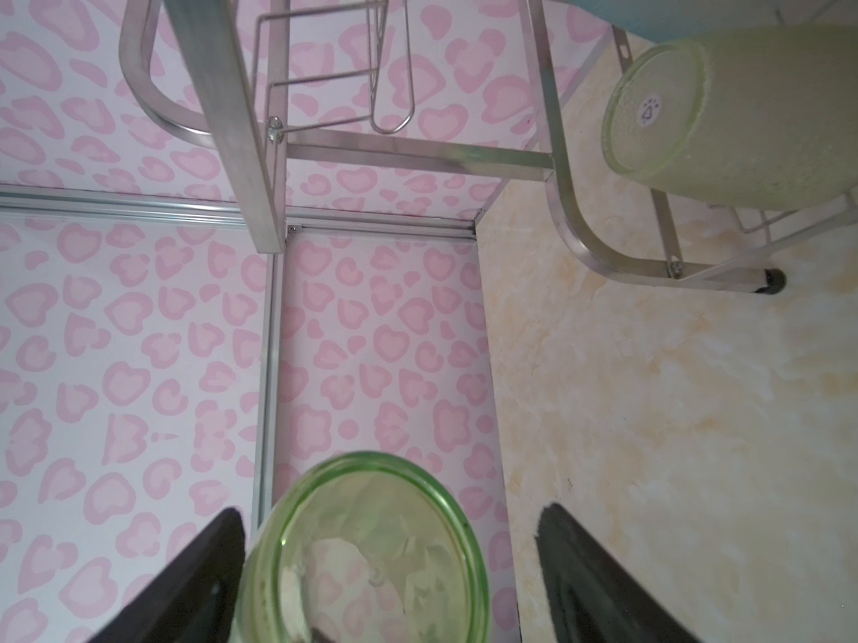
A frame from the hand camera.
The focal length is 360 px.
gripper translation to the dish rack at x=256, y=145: left by 38 millimetres, up by 83 millimetres and forward by 59 millimetres
